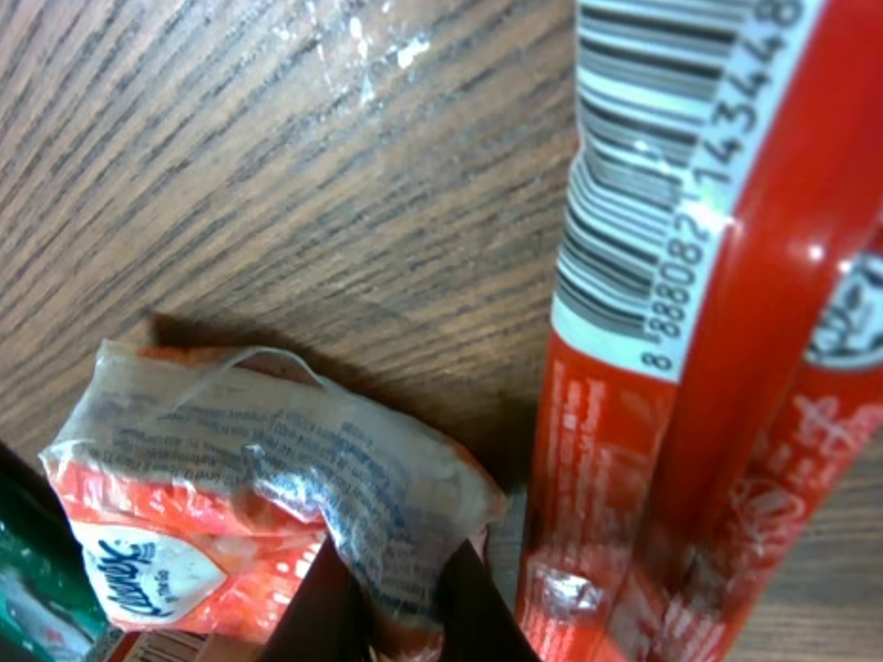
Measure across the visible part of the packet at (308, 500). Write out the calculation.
Actual size ~ 6.3 cm
Edge pixels: (48, 472), (489, 521)
Apparent size = sqrt((489 - 48)**2 + (521 - 472)**2) = 444 px
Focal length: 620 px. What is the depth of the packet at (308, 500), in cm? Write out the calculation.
Depth = focal length * actual size / apparent size = 620 * 6.3 / 444 = 8.8 cm
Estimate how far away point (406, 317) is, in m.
0.080
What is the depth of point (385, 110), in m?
0.063
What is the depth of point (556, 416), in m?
0.069
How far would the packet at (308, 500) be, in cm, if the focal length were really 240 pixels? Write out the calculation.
Depth = focal length * actual size / apparent size = 240 * 6.3 / 444 = 3.4 cm
